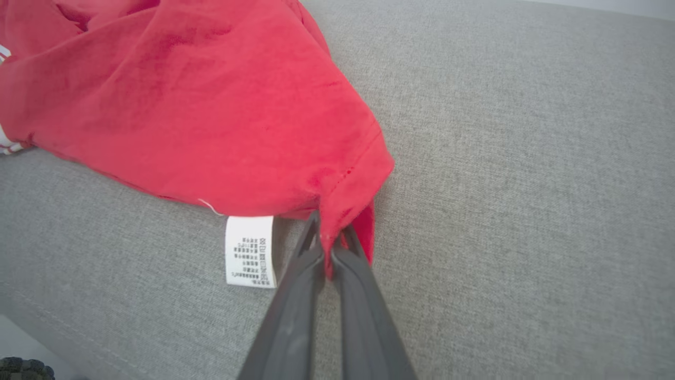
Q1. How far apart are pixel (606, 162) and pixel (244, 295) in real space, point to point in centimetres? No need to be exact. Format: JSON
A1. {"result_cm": 19}

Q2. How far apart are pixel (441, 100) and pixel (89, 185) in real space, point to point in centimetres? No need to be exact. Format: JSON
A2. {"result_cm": 23}

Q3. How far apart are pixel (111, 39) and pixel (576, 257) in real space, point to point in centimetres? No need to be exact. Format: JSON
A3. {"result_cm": 31}

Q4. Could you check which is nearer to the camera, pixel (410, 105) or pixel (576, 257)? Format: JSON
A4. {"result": "pixel (576, 257)"}

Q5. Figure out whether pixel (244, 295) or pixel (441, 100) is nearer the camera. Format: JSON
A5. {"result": "pixel (244, 295)"}

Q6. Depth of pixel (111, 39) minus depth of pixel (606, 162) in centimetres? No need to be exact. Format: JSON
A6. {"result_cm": 5}

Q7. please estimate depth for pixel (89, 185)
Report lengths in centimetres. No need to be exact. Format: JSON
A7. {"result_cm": 15}

